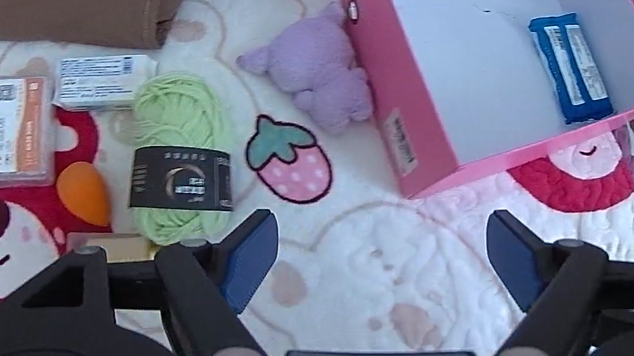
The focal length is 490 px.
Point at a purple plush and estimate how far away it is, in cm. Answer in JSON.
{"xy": [314, 75], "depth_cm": 39.3}
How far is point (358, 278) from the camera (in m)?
0.37
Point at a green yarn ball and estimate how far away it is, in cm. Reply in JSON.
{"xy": [180, 147], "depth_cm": 30.7}
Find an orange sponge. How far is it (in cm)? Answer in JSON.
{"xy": [85, 192], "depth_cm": 31.1}
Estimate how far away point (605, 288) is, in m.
0.09
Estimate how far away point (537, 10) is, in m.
0.54
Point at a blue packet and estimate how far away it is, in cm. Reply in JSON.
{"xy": [568, 68], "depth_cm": 48.8}
